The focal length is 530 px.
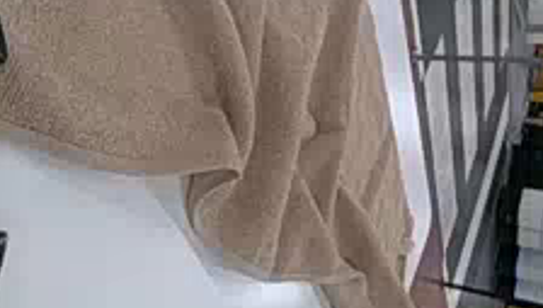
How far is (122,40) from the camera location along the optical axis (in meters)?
0.264

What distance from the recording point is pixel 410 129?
0.766 m

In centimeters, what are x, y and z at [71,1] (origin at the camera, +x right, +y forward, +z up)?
(-9.3, 23.2, 7.1)

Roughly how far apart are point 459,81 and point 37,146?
5.153 meters

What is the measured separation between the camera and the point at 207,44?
0.314 m

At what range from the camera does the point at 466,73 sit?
5.262 m

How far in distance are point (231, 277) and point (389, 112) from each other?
1.032 ft

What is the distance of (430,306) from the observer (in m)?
5.588

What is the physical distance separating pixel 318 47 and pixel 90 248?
240 millimetres

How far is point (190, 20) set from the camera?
30.0 cm

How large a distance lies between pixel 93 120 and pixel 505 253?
9431 mm

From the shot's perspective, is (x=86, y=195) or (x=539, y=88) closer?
(x=86, y=195)

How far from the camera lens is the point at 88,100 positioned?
0.807 ft

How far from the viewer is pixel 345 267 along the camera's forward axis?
56.5 centimetres

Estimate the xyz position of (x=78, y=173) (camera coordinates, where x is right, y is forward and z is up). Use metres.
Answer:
(-0.101, 0.264, -0.010)

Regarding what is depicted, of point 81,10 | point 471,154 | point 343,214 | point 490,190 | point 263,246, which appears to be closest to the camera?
point 81,10

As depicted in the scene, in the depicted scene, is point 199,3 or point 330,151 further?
point 330,151

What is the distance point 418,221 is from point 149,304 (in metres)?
0.622

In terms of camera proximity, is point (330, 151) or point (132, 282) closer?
point (132, 282)

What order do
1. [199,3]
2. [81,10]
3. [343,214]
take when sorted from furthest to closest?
[343,214] > [199,3] > [81,10]

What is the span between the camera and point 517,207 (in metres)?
8.452

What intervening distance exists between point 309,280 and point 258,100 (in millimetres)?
217

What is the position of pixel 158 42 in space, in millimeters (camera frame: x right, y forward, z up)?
(-64, 288, 63)
